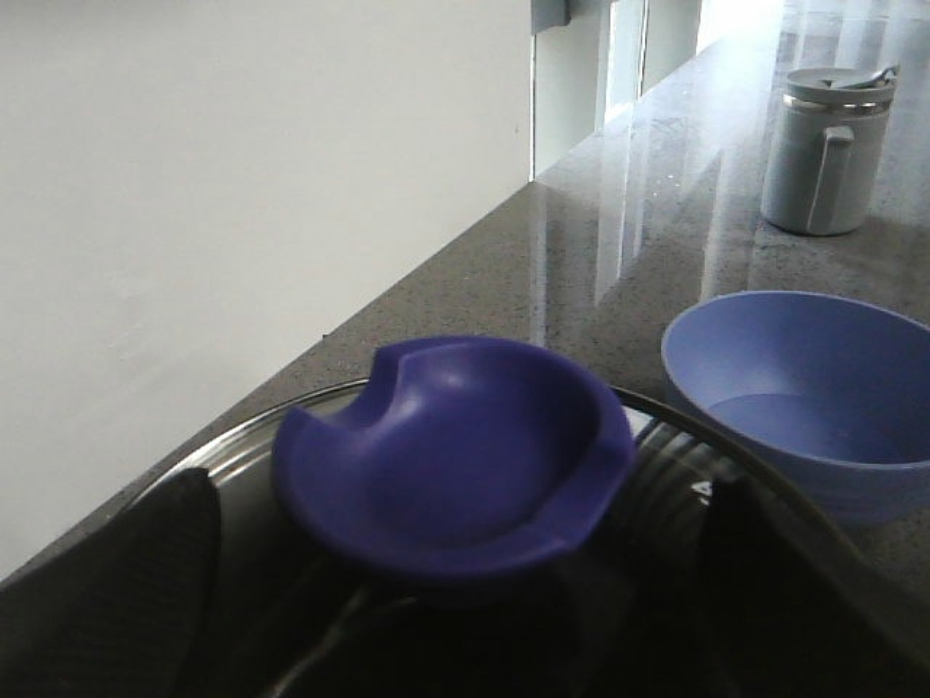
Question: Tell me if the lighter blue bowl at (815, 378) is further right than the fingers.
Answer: Yes.

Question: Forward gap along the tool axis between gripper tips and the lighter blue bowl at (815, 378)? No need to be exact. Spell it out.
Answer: Twenty-eight centimetres.

